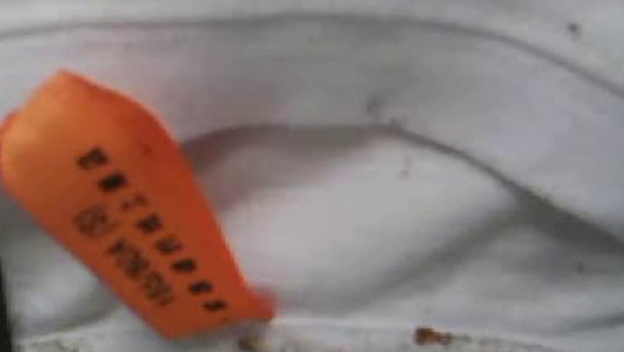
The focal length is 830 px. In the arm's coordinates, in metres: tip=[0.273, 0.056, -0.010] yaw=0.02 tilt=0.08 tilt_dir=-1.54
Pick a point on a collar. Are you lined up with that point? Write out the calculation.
Collar: at (343, 61)
Where the gripper would land: (334, 313)
Gap right in the image ≈ 0.002 m
Gap up in the image ≈ 0.040 m
Image right, in the arm's axes = (cos(yaw), sin(yaw)) = (cos(0.02), sin(0.02)) = (1.000, 0.020)
Image up, in the arm's axes = (-sin(yaw), cos(yaw)) = (-0.020, 1.000)
Move = gap right × image right + gap up × image up = 0.002 × (1.000, 0.020) + 0.040 × (-0.020, 1.000) = (0.001, 0.040) m
Goal = tip + move = (0.273, 0.056) + (0.001, 0.040) = (0.274, 0.096) m
Length of the move = √(0.001² + 0.040²) = 0.040 m
Lined up (within 0.02 m)? 0.040 ≥ 0.02, so no
